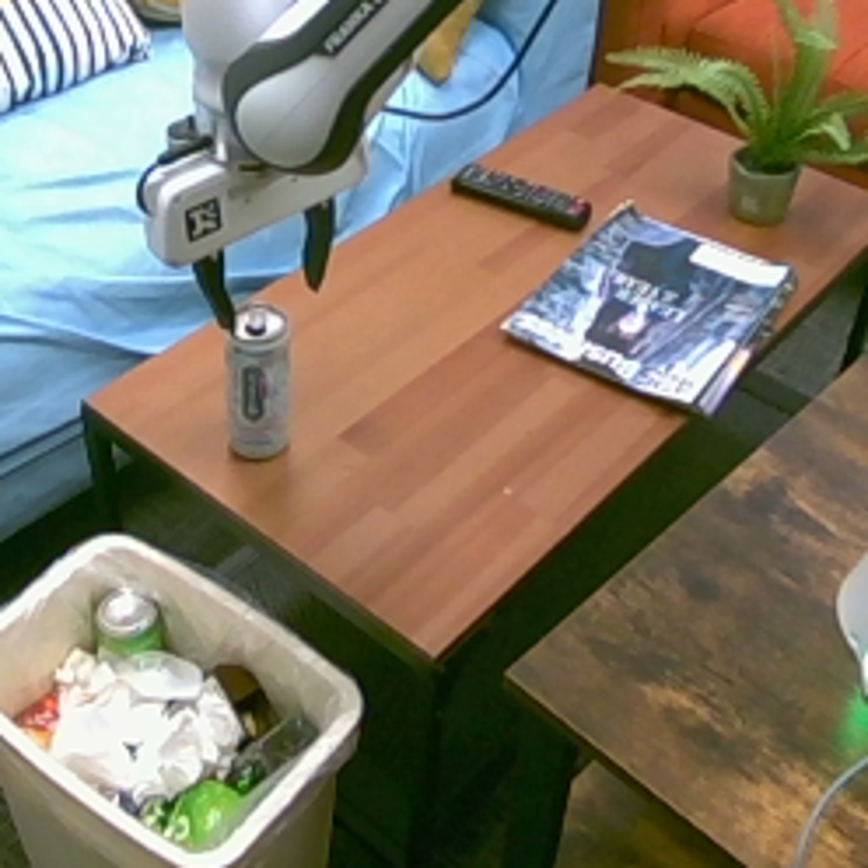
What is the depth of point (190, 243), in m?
1.078
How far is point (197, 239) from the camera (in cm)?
108.0
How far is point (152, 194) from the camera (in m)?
1.050
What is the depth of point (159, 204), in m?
1.050
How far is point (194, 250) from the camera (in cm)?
108.3
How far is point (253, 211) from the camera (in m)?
1.103
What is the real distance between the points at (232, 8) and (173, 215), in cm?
17.2
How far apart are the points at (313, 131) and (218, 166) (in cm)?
18.0
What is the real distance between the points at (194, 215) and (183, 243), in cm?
2.4
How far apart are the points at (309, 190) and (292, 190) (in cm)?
1.8
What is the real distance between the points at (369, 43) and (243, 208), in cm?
26.9
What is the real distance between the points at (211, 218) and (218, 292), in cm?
7.9
